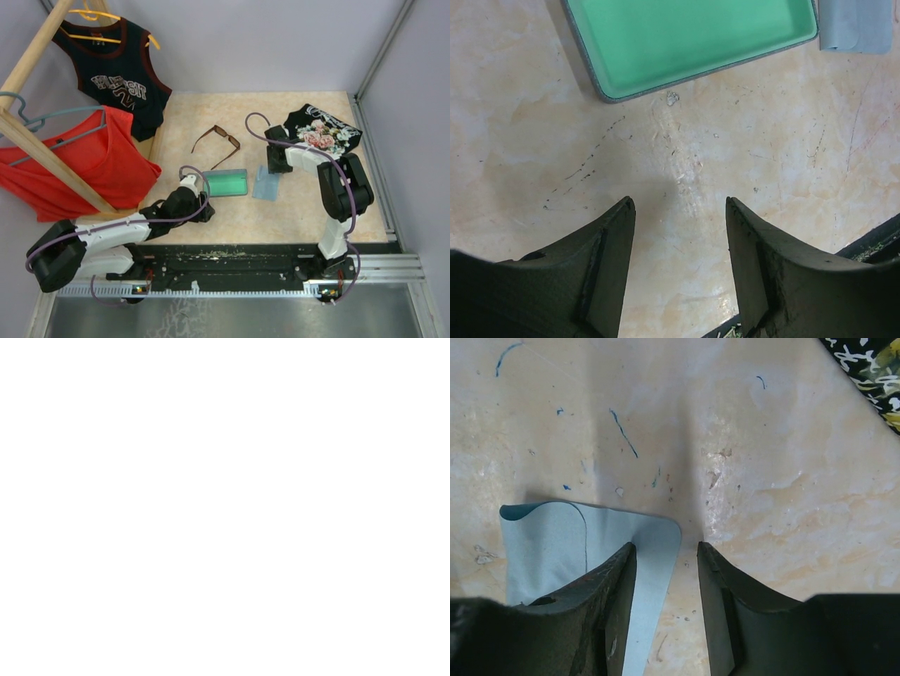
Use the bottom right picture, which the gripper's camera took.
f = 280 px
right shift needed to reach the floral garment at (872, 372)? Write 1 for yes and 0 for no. 1
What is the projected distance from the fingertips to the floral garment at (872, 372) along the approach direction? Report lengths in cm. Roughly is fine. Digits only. 4
